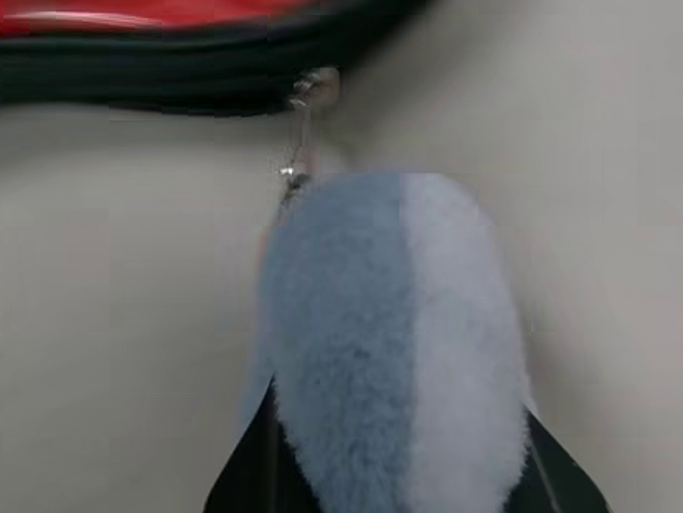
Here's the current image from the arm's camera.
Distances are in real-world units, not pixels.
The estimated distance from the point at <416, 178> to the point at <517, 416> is 3 centimeters.
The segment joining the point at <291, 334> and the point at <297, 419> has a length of 1 centimeter.
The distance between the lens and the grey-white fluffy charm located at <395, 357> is 6 centimeters.
